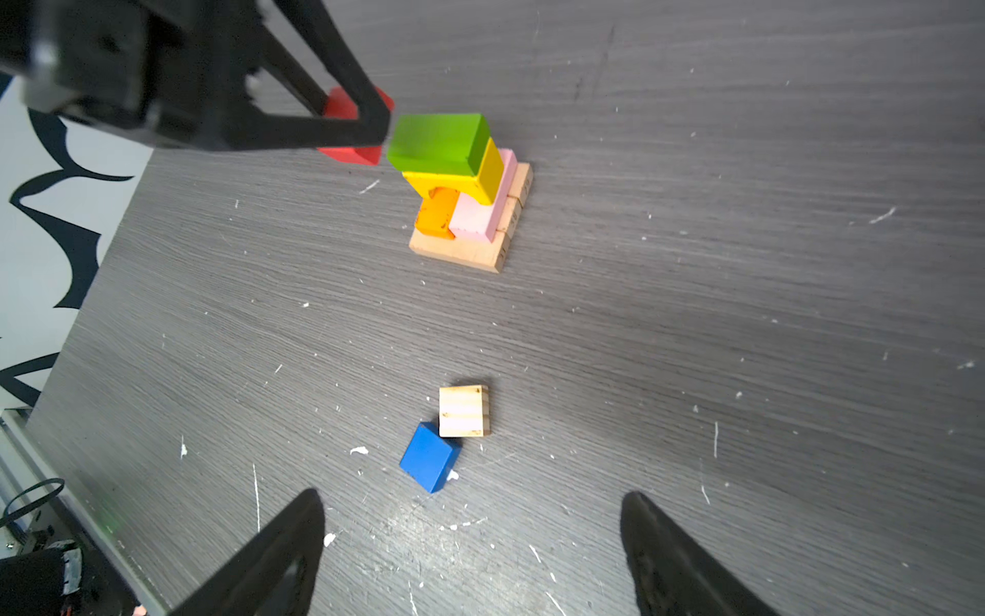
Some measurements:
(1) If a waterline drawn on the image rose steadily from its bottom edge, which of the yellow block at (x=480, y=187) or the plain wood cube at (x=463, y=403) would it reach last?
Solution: the yellow block
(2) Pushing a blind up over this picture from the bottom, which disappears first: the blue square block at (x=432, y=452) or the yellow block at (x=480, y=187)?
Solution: the blue square block
